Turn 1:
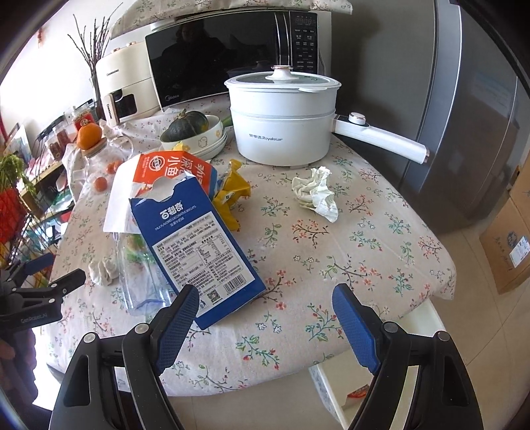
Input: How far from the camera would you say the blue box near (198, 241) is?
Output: approx. 0.215 meters
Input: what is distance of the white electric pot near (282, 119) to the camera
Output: approx. 0.310 meters
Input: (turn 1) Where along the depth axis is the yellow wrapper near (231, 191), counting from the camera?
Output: approx. 0.281 meters
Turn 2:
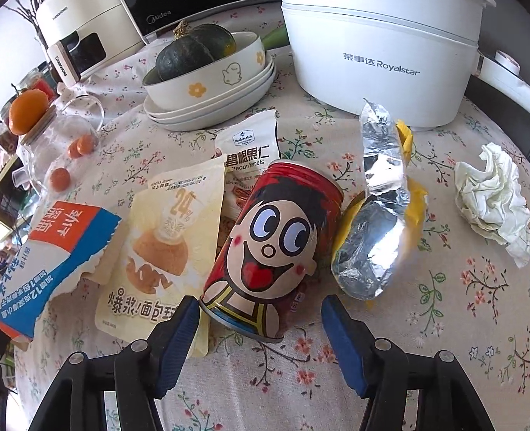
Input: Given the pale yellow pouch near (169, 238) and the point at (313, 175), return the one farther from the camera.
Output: the pale yellow pouch near (169, 238)
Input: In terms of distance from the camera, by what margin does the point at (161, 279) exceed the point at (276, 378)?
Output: approx. 0.031 meters
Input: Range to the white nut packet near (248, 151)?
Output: approx. 0.173 meters
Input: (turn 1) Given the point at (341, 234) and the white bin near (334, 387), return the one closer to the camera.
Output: the white bin near (334, 387)
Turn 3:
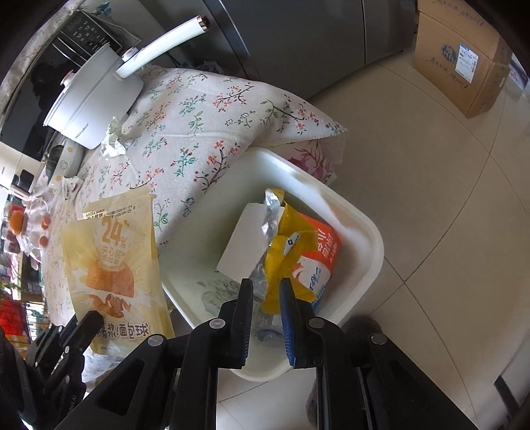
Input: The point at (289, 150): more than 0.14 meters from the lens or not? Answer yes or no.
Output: yes
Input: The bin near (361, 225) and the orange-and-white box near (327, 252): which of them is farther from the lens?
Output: the orange-and-white box
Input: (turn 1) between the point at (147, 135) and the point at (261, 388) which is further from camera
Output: the point at (147, 135)
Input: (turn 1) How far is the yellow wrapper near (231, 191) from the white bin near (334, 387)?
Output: approx. 0.307 meters
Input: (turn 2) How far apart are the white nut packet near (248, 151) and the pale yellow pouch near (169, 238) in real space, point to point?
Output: approx. 0.089 meters
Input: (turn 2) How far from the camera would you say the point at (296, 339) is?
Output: approx. 0.124 meters
